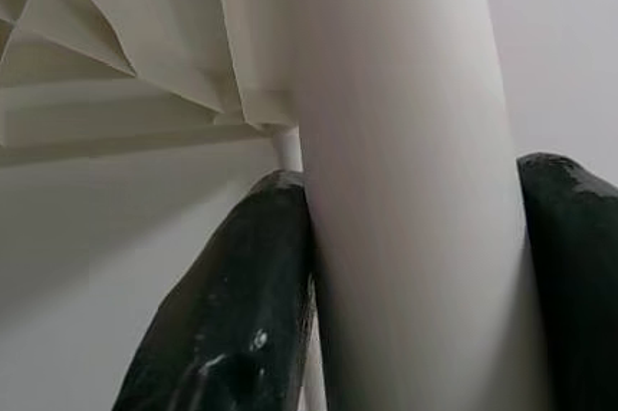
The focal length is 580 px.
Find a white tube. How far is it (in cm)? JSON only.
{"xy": [437, 385], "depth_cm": 6.7}
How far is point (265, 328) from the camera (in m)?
0.06
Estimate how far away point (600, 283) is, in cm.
6.2
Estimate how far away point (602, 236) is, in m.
0.07
